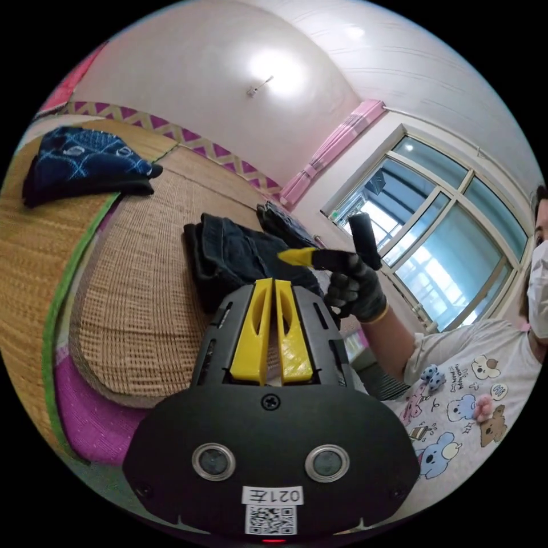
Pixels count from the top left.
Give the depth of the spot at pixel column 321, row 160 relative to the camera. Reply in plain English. 174 cm or so.
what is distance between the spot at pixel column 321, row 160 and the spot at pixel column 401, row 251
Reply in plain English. It's about 151 cm.
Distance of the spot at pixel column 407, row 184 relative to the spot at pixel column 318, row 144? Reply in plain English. I'd say 180 cm.
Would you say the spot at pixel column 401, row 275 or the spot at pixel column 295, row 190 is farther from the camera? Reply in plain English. The spot at pixel column 295, row 190 is farther.
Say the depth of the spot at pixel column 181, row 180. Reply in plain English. That's 56 cm.
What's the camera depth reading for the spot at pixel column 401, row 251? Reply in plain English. Estimated at 137 cm.
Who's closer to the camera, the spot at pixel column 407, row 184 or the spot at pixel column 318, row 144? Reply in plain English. Should be the spot at pixel column 318, row 144.
